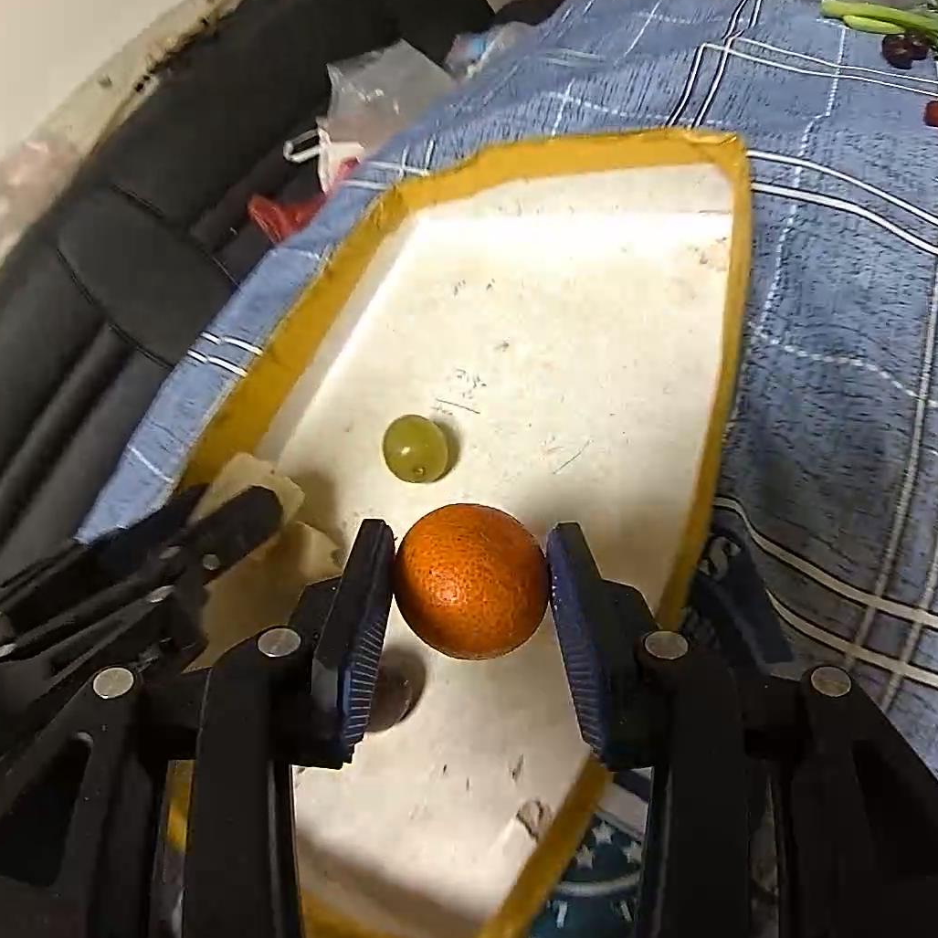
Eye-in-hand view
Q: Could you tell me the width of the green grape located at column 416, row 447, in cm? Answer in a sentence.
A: From the image, the width of the green grape located at column 416, row 447 is estimated at 2.7 centimetres.
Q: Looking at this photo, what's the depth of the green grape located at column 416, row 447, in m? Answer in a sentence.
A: The camera sees the green grape located at column 416, row 447 at a depth of 0.196 metres.
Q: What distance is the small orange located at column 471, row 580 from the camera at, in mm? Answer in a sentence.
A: In camera coordinates, the small orange located at column 471, row 580 has a depth of 107 millimetres.
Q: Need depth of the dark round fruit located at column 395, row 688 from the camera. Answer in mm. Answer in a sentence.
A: In camera coordinates, the dark round fruit located at column 395, row 688 has a depth of 162 millimetres.
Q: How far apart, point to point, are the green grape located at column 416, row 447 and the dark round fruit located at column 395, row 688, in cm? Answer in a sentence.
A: The segment joining the green grape located at column 416, row 447 and the dark round fruit located at column 395, row 688 has a length of 8.3 centimetres.
